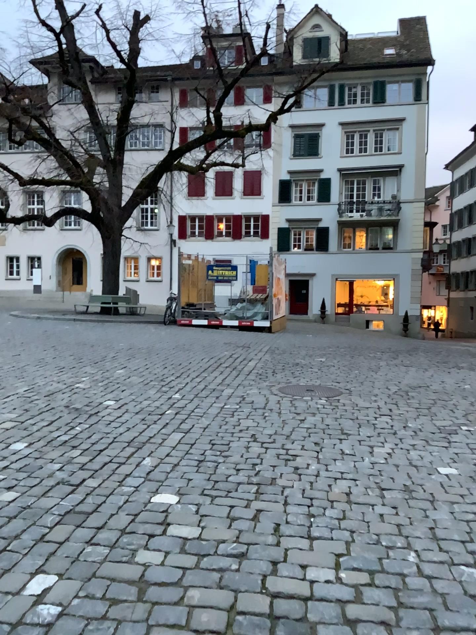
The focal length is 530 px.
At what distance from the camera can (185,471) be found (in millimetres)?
3703

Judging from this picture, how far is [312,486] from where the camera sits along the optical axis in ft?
11.4

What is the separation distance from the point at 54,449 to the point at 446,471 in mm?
2922

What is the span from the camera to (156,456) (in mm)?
3986

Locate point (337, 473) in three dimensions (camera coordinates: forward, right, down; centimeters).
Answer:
(372, 71, 115)

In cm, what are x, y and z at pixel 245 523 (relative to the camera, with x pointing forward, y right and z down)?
(292, 5, 118)

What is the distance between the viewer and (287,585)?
235 cm

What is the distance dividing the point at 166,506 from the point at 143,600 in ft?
3.01

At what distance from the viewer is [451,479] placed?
145 inches

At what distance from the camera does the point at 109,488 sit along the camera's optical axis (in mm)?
3357

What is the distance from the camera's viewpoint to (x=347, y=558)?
8.54ft

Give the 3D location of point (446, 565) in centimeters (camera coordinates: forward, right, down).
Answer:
(256, 101, 123)

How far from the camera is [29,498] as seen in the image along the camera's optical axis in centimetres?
318

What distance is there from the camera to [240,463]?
153 inches

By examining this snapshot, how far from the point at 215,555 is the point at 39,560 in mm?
838
